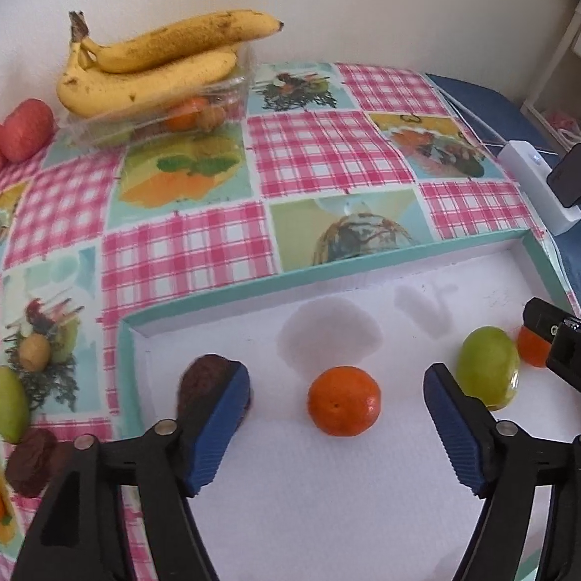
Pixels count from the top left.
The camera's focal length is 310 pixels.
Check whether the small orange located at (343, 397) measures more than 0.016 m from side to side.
yes
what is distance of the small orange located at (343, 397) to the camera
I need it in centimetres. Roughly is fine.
13 cm
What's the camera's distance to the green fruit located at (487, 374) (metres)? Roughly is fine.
0.15 m
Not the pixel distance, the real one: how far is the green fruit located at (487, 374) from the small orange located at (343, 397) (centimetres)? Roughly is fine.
8 cm
